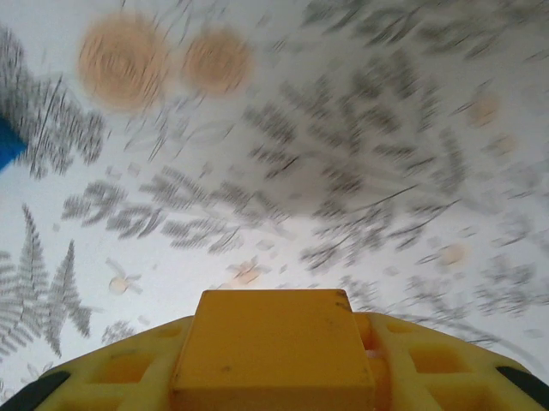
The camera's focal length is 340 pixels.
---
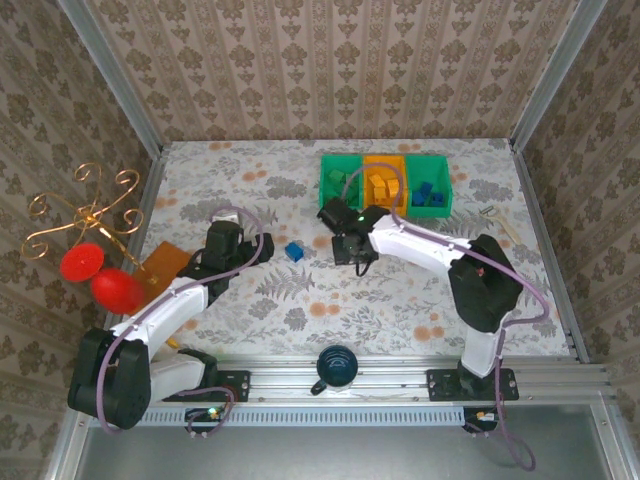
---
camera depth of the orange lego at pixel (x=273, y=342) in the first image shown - 72mm
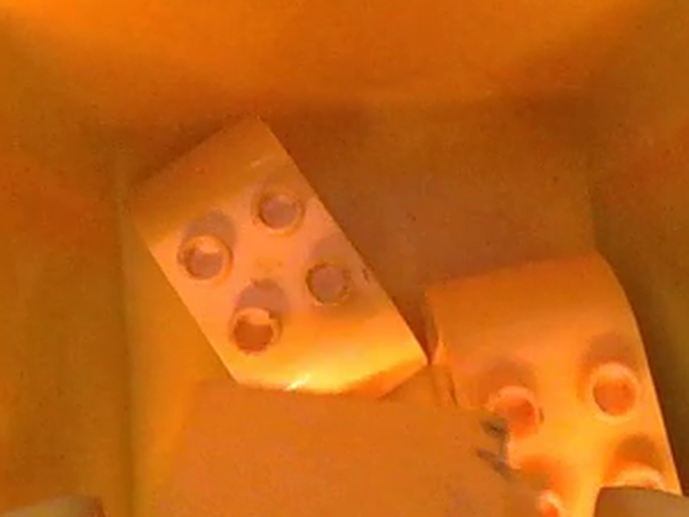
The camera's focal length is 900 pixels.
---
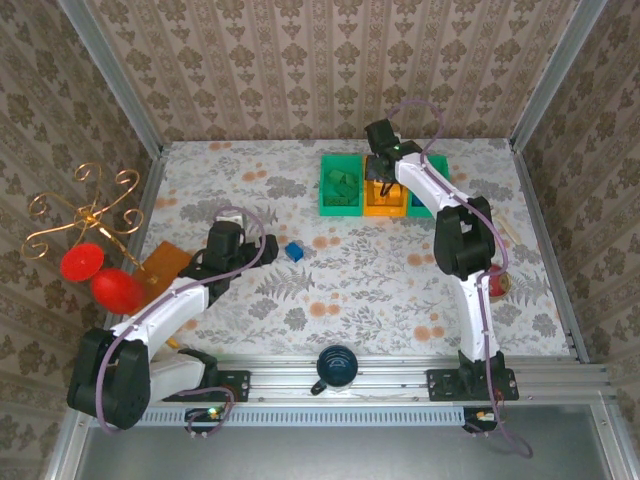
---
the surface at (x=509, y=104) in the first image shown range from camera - 146mm
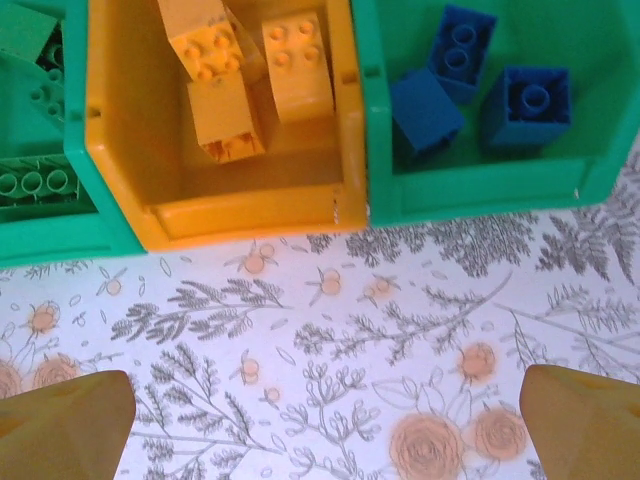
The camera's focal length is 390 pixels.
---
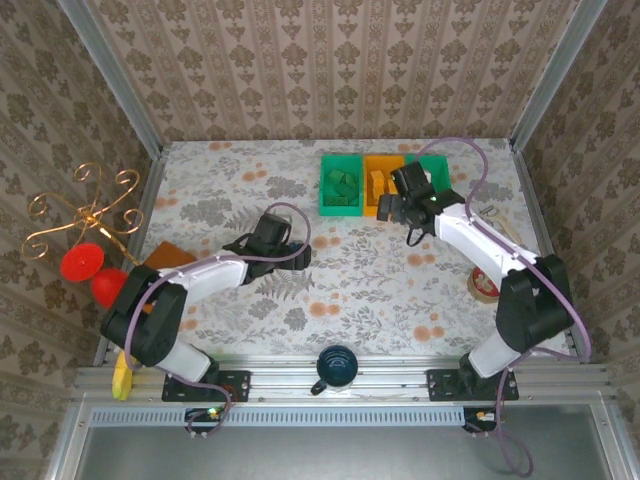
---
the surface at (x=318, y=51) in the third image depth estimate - 148mm
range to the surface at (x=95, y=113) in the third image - 166mm
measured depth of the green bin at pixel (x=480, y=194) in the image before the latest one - 194mm
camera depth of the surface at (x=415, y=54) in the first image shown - 145mm
